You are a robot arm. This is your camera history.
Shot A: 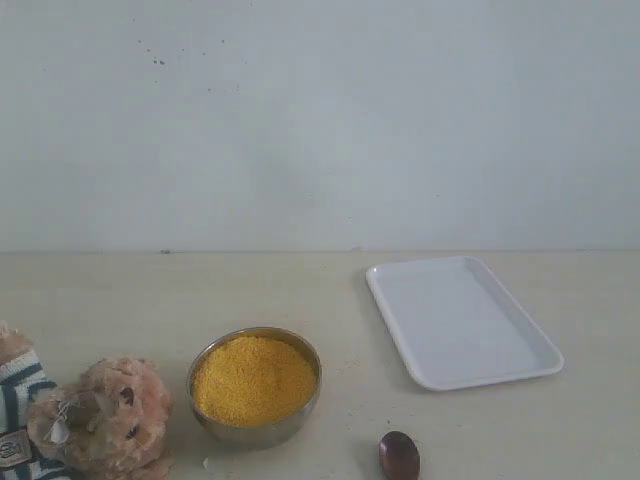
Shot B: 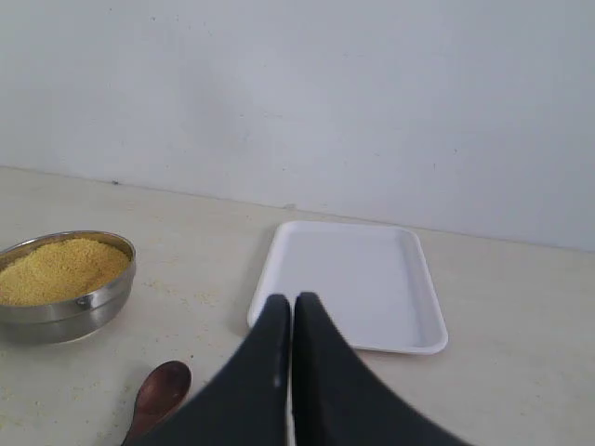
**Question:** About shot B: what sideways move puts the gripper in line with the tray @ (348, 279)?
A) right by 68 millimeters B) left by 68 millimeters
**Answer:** A

